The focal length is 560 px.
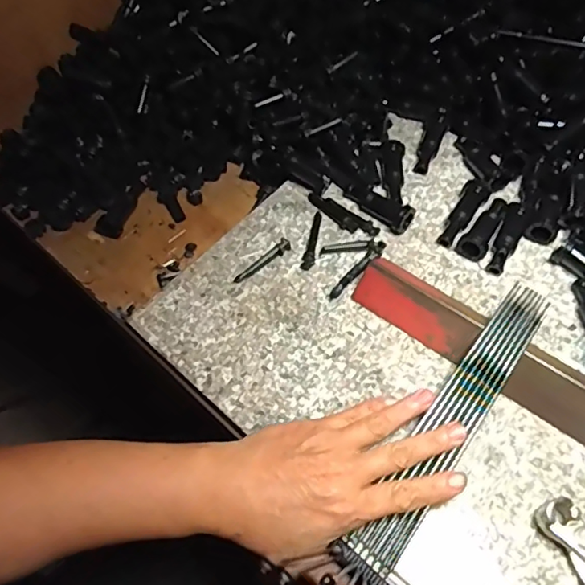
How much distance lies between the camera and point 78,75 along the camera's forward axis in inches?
21.93

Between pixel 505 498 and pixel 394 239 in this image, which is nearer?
pixel 505 498

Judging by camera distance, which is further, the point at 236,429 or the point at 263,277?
the point at 263,277

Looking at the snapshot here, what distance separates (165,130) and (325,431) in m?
0.35

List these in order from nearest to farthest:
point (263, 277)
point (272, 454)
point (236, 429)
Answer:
point (272, 454)
point (236, 429)
point (263, 277)

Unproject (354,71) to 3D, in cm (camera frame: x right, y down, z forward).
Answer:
(6.3, -22.3, 55.6)

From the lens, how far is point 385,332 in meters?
0.45

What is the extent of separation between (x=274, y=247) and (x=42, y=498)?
26.3 cm

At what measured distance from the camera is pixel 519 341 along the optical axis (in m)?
0.41

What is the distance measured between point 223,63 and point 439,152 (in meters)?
0.24

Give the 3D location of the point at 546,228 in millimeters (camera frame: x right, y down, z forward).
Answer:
(211, -54, 473)

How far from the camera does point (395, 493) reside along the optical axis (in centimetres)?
36.2

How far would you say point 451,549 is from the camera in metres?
0.37

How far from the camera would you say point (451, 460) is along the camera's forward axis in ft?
1.28

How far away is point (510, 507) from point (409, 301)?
0.515 feet

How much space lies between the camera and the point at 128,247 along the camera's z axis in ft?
1.75

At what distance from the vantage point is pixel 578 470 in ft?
1.29

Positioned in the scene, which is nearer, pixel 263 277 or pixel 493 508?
pixel 493 508

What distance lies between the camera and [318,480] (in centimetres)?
35.8

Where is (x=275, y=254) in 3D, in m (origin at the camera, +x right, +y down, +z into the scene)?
(-0.016, -0.034, 0.489)

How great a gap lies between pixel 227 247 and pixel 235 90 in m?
0.17

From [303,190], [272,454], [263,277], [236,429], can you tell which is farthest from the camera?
[303,190]

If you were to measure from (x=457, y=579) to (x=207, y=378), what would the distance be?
0.21 m
